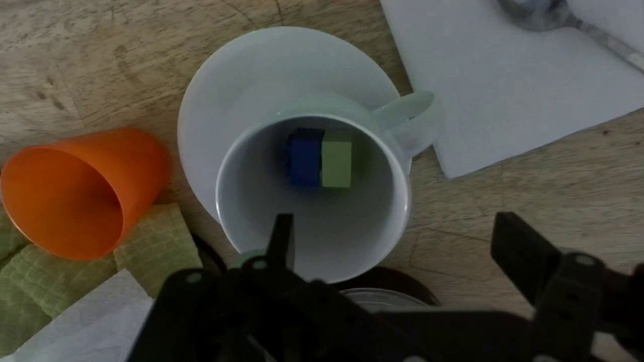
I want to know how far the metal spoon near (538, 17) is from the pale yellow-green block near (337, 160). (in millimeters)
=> ~149 mm
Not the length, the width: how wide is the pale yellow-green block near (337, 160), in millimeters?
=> Best guess: 19 mm.
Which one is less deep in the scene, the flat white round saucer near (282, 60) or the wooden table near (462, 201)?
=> The nearer one is the flat white round saucer.
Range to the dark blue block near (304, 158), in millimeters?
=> Its depth is about 239 mm.
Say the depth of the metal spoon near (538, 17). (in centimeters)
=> I'd estimate 22.4 cm.
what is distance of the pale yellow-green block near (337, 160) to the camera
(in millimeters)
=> Somewhere near 237 mm.
